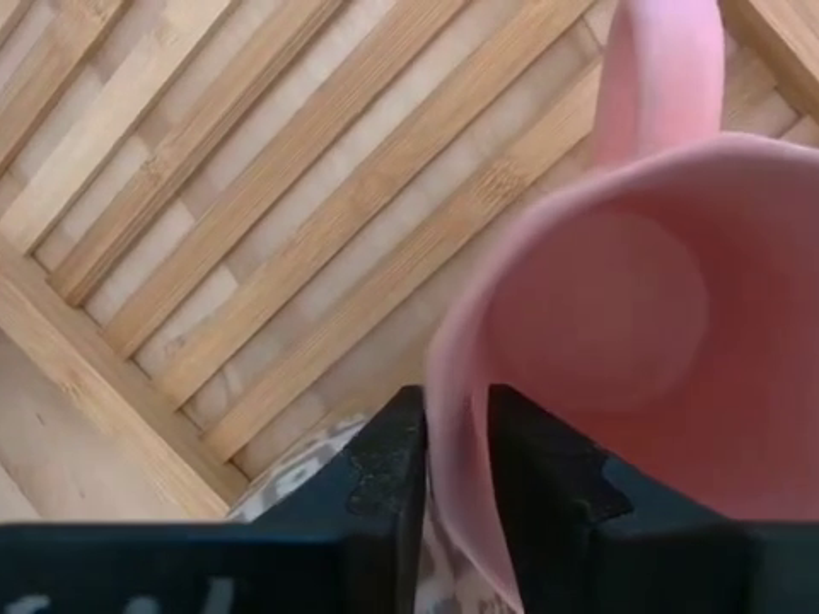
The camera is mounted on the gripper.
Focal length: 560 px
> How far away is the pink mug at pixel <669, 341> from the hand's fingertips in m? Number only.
0.092
